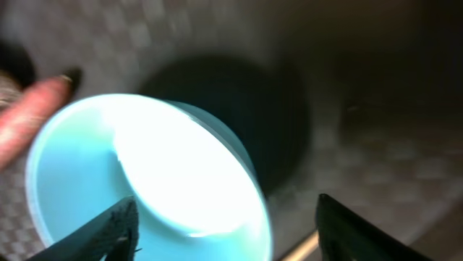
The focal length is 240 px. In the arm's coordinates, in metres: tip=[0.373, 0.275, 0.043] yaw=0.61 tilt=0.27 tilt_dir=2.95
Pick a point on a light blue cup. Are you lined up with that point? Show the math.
Light blue cup: at (77, 184)
Going straight down, the gripper lands at: (245, 168)
Gap right in the picture ≈ -0.095 m
Gap up in the picture ≈ -0.008 m
Picture right, in the arm's axes = (cos(yaw), sin(yaw)) = (cos(0.61), sin(0.61)) = (0.820, 0.573)
Picture up, in the arm's axes = (-sin(yaw), cos(yaw)) = (-0.573, 0.820)
Move = gap right · picture right + gap up · picture up = -0.095 · (0.820, 0.573) + (-0.008) · (-0.573, 0.820) = (-0.073, -0.061) m
New position = tip + move = (0.373, 0.275) + (-0.073, -0.061) = (0.300, 0.214) m
Length of the move = √((-0.073)² + (-0.061)²) = 0.095 m
Lined up (within 0.02 m)? 0.095 ≥ 0.02, so no
